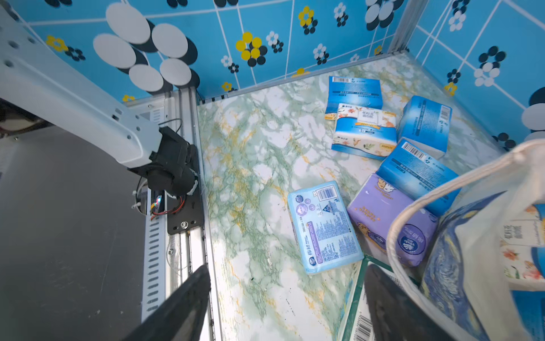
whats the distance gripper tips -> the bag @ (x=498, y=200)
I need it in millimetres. Something like 224mm.
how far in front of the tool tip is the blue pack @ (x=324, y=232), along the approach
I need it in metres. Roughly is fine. 0.19m ahead.
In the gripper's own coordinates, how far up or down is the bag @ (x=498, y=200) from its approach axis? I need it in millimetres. You'd move 21mm down.
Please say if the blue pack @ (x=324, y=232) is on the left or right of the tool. Hmm, right.
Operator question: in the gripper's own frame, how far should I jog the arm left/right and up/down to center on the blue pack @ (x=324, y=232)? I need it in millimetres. Shift 71mm right and 159mm down.
